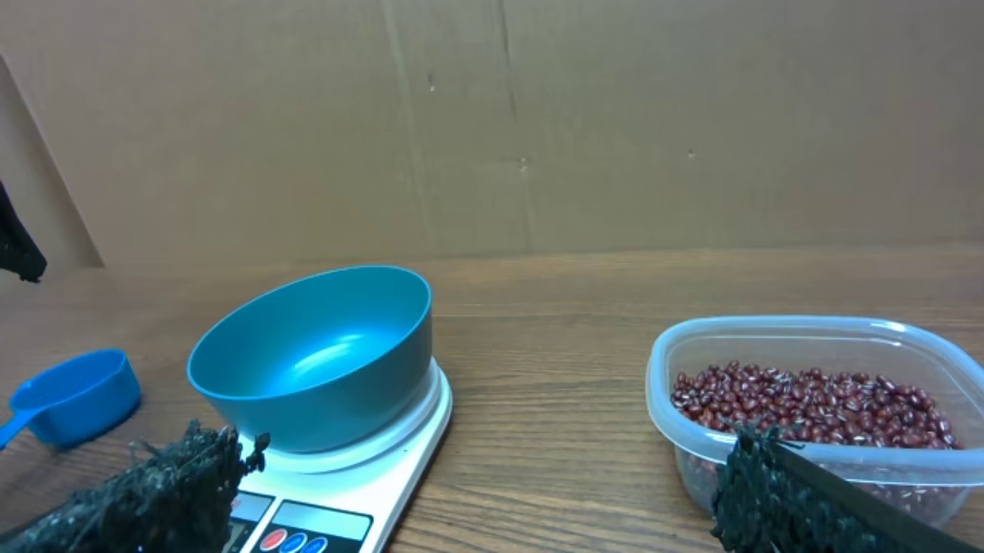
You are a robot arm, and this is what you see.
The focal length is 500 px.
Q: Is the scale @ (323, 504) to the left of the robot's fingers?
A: Yes.
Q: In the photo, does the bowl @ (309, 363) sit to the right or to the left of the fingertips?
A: Left.
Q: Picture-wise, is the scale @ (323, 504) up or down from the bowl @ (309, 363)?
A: Down.
